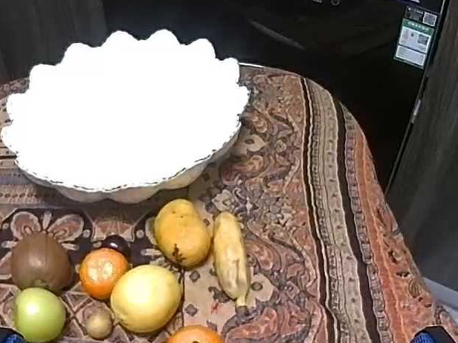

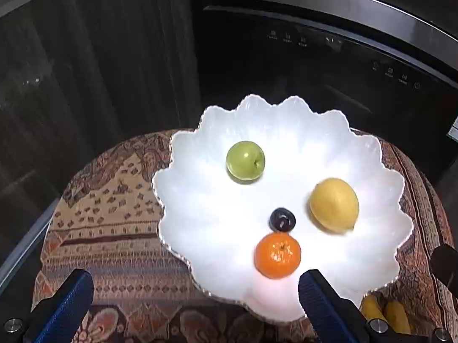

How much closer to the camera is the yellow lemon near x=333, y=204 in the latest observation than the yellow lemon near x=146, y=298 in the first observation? 4.4 inches
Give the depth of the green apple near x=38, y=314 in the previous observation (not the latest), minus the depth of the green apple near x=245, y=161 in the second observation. 2.3 inches
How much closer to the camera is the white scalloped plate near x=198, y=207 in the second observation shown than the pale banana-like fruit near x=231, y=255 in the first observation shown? 4.5 inches
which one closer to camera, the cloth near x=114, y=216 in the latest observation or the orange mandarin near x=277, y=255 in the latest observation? The orange mandarin
